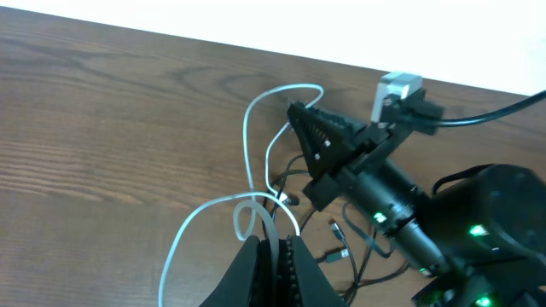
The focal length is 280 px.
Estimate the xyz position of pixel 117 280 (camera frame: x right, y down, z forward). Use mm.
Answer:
(-227, 183, 394)

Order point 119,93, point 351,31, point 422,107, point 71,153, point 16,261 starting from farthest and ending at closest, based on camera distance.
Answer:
point 351,31, point 119,93, point 71,153, point 16,261, point 422,107

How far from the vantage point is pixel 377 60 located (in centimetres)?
60.9

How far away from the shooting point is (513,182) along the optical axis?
0.18 meters

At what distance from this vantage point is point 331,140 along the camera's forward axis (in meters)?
0.26

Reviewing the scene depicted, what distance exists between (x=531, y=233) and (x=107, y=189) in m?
0.50

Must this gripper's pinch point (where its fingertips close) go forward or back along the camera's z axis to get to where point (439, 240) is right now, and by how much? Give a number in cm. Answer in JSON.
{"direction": "forward", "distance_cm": 11.4}

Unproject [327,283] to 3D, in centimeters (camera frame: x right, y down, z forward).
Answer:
(1.2, 3.0, 6.4)

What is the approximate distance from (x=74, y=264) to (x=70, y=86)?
12.07 inches

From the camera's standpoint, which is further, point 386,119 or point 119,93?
point 119,93

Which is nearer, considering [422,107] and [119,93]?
[422,107]

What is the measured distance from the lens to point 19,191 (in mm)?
415

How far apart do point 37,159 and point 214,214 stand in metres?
0.29

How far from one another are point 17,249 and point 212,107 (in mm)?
358

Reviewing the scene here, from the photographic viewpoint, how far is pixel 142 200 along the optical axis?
1.448ft

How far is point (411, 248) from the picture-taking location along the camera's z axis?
0.756 feet

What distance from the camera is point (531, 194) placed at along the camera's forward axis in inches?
7.11

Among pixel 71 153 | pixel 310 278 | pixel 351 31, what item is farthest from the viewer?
pixel 351 31

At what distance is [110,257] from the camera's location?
0.40 meters

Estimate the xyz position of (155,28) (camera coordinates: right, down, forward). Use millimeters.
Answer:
(-242, -254, 558)

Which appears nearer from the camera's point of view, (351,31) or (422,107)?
(422,107)

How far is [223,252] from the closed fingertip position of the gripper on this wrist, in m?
0.37

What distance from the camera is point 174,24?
54.7cm

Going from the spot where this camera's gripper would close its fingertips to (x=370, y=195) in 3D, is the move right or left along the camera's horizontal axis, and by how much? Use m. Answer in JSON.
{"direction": "right", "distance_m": 0.085}

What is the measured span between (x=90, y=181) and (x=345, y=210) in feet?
1.40

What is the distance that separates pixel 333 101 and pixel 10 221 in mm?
577

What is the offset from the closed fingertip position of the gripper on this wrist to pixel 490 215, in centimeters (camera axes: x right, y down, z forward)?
(13.5, 0.5, 7.5)
